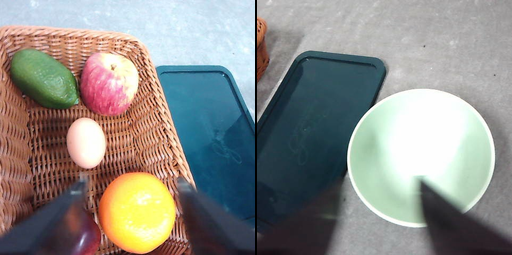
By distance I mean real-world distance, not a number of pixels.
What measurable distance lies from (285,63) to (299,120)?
0.417 feet

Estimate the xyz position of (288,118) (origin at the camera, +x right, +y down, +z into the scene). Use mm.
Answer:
(-139, -13, 347)

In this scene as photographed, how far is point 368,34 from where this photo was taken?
39.2 cm

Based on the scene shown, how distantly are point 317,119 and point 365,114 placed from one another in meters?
0.105

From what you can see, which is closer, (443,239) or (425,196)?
(443,239)

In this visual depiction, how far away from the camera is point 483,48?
32.7cm

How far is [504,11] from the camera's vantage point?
347mm

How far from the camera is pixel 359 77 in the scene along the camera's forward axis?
0.350 meters

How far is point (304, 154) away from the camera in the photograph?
1.029 ft

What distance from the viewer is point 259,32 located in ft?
1.212

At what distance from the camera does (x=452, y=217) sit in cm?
8.5

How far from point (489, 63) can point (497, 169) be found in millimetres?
141

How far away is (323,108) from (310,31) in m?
0.180

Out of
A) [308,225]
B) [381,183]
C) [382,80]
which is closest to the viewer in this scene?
[308,225]

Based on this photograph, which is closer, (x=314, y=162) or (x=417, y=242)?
(x=417, y=242)

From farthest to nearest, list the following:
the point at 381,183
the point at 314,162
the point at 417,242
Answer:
the point at 314,162 → the point at 381,183 → the point at 417,242

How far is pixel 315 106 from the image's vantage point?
1.133ft

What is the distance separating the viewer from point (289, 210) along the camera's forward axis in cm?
28.3

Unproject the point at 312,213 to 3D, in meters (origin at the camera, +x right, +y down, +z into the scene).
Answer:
(-0.026, 0.031, 0.087)

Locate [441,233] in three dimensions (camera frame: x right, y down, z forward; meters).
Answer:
(0.020, 0.036, 0.083)

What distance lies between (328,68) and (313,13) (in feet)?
0.503

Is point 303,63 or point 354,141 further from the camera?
point 303,63

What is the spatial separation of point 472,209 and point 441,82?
0.162 metres
